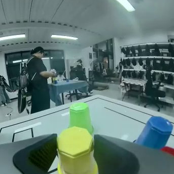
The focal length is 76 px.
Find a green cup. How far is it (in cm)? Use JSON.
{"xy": [81, 116], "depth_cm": 16.9}
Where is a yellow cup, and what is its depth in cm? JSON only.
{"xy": [75, 155], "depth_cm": 7.3}
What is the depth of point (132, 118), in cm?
22.8
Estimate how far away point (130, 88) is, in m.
2.301
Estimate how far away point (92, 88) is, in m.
2.248
